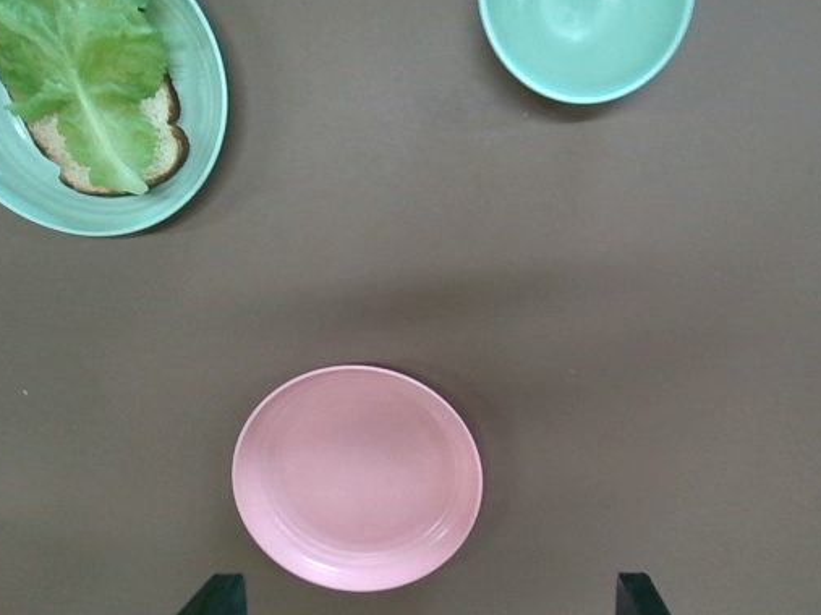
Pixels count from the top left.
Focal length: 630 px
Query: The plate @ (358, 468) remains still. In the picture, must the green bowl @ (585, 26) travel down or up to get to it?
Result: down
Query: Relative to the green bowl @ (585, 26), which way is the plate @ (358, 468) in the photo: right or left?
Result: left
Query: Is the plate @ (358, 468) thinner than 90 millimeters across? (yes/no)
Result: No
